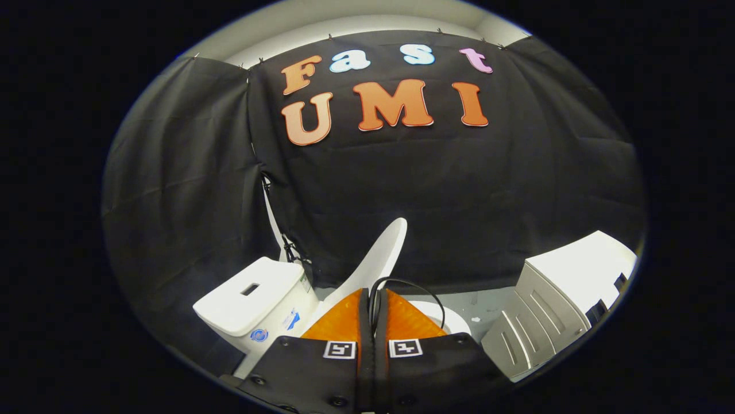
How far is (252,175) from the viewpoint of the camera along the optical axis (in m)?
1.123

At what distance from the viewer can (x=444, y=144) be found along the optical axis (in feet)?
2.869

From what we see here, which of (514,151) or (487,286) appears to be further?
(487,286)

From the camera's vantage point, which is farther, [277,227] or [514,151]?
[277,227]

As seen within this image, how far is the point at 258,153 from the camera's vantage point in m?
1.123

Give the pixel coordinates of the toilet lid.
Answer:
(380, 256)

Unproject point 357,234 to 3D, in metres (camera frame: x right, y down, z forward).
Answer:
(-0.103, 0.190, 1.229)

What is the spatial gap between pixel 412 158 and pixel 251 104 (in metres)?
1.281

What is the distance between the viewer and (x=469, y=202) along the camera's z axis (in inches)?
37.64

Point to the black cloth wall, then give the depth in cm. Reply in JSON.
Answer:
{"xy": [436, 195], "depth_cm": 99.4}

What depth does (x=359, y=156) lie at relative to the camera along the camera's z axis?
3.321 feet

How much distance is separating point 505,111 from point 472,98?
219 millimetres

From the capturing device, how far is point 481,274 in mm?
1098

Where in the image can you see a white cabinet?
(565,299)

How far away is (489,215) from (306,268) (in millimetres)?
1508

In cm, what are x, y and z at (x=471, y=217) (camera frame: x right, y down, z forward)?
(58.4, 5.1, 98.4)

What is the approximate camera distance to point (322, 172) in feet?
3.642

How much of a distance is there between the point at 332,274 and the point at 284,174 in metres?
0.988

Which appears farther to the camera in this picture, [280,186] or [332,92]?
[280,186]

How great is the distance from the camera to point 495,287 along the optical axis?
3.405ft

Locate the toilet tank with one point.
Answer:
[252,296]
